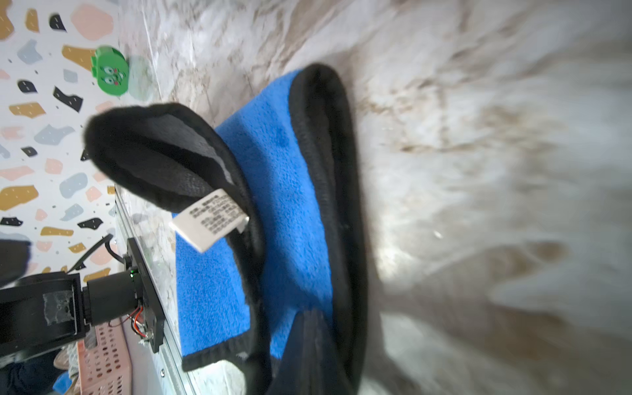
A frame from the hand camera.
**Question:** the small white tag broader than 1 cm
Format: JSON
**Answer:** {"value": true}

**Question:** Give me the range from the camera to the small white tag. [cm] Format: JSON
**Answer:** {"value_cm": 8.7}

